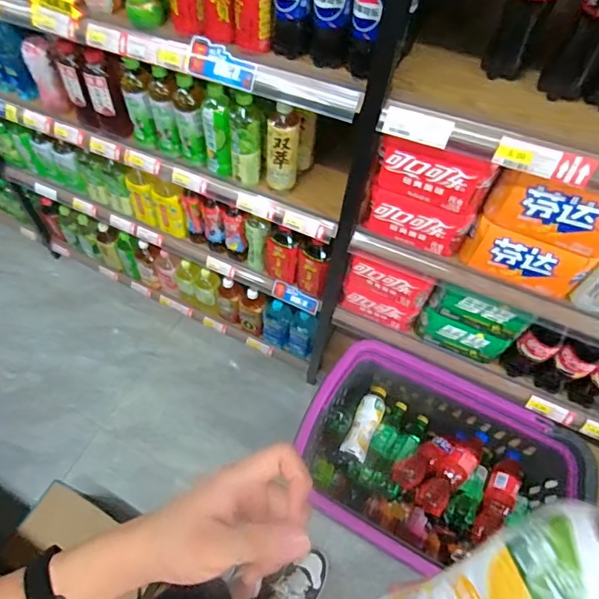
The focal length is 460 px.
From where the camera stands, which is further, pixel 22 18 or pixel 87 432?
pixel 87 432

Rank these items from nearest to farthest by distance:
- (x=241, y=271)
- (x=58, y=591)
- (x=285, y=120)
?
(x=58, y=591) < (x=285, y=120) < (x=241, y=271)

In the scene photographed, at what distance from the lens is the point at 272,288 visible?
129.1 centimetres

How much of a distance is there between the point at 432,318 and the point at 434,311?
28 mm

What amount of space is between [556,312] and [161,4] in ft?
3.02

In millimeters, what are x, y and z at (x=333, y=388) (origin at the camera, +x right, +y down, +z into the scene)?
(75, 218, 1160)

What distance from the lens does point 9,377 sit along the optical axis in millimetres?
1573

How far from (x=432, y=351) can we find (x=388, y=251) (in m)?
0.36

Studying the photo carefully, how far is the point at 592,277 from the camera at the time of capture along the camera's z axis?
0.84 metres

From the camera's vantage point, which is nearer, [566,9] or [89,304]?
[566,9]

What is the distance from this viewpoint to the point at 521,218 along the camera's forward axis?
0.79 m

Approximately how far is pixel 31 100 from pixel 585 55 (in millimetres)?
1209

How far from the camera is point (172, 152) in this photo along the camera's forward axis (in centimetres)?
104.5

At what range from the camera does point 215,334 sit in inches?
65.63

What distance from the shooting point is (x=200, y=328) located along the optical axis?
5.491ft

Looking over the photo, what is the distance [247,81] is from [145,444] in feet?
4.20

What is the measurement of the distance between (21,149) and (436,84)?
1.23 meters

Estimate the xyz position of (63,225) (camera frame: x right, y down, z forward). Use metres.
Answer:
(-0.893, -0.279, 1.629)

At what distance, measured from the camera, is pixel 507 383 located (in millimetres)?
1192

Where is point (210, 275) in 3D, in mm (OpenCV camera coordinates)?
(-297, -80, 1479)

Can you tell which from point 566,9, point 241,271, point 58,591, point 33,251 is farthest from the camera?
point 33,251

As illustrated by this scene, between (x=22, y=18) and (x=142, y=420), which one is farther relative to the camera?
(x=142, y=420)

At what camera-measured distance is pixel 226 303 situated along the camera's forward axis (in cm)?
152.6
